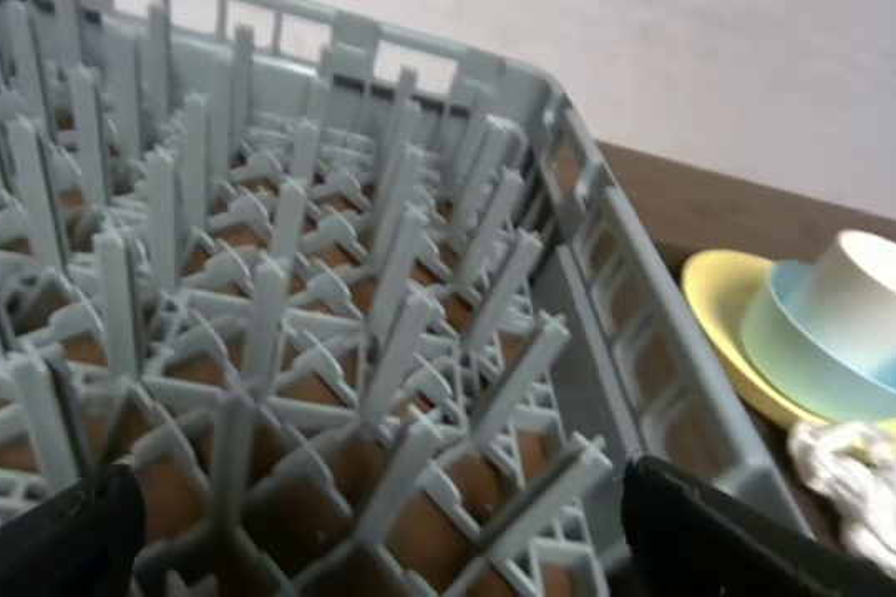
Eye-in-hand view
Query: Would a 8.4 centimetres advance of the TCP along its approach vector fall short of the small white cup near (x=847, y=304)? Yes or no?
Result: yes
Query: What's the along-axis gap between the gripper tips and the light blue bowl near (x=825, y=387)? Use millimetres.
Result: about 191 millimetres
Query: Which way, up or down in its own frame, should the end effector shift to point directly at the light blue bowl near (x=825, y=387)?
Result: down
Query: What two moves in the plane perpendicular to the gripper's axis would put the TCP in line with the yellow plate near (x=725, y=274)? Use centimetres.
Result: right by 26.7 centimetres, then down by 9.1 centimetres
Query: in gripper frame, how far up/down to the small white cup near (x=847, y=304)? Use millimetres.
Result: down by 66 millimetres
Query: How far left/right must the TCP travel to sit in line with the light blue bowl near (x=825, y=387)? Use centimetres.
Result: right by 26.6 centimetres
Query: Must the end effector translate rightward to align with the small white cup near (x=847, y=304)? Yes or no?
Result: yes
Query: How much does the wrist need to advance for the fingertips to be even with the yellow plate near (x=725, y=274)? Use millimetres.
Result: about 307 millimetres
